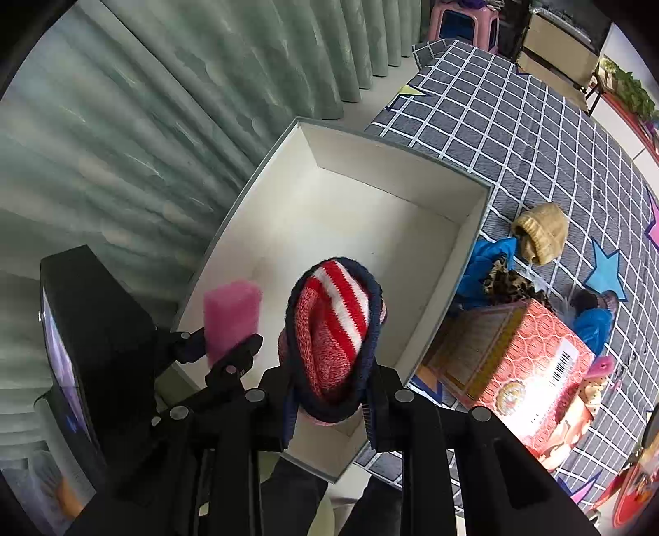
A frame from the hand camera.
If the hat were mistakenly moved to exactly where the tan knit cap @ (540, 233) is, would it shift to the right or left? Right.
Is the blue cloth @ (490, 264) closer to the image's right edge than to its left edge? Yes.
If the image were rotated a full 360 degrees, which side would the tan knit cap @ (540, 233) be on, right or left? Right.
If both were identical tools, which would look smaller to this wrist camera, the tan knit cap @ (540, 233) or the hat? The tan knit cap.
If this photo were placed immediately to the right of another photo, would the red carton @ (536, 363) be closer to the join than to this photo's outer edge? No.
